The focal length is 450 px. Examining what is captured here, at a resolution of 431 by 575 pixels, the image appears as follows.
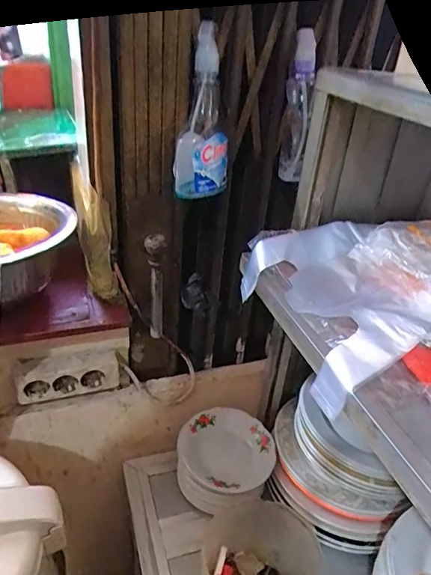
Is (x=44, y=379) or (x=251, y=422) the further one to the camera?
(x=251, y=422)

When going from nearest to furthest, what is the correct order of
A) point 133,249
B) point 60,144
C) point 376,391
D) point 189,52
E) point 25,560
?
1. point 376,391
2. point 25,560
3. point 189,52
4. point 133,249
5. point 60,144

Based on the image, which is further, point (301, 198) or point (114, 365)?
point (114, 365)

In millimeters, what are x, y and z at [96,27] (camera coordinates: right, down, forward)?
(-129, -284, 490)

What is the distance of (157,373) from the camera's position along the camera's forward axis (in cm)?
81.5

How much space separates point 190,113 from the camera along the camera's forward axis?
0.57m

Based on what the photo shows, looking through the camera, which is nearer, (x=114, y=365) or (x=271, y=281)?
(x=271, y=281)

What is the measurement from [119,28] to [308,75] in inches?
9.79

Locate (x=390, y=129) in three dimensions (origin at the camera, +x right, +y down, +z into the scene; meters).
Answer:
(0.236, -0.212, 0.604)

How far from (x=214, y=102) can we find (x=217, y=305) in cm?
34.4

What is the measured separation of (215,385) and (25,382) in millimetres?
319

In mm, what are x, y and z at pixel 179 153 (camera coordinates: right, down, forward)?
(-46, -170, 572)

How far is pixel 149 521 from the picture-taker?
0.70 meters

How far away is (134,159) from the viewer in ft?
1.95

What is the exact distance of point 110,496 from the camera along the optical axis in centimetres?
82.2

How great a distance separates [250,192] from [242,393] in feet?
1.18

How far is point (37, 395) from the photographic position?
27.21 inches

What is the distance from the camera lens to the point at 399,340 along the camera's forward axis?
42.6cm

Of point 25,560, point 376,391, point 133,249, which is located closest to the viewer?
point 376,391

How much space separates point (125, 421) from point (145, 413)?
3.8 cm

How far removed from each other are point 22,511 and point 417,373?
17.66 inches

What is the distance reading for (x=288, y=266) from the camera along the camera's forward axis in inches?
21.79

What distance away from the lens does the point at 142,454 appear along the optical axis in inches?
32.70
